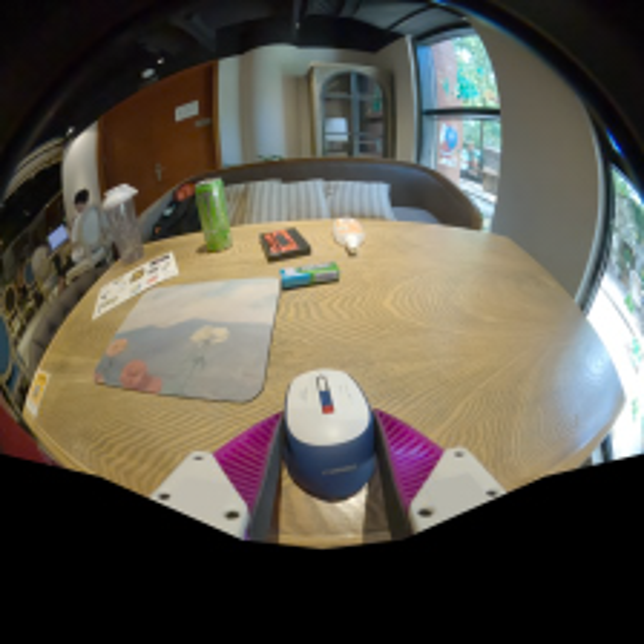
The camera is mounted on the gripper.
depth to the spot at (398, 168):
1248 mm.
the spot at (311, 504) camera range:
146 mm.
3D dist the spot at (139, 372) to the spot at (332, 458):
255 mm.
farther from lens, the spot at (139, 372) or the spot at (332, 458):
The spot at (139, 372).
